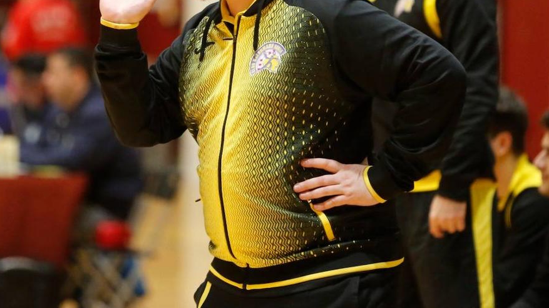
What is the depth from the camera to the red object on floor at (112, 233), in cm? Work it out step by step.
Opposite edges: (93, 235), (131, 235)
Real size across the view ≈ 20.0 cm
Apparent size = 131 − 93 = 38 px
Focal length ≈ 2370 px
Distance = focal length × real size / apparent size = 2370 × 20.0 / 38 = 1247.4 cm
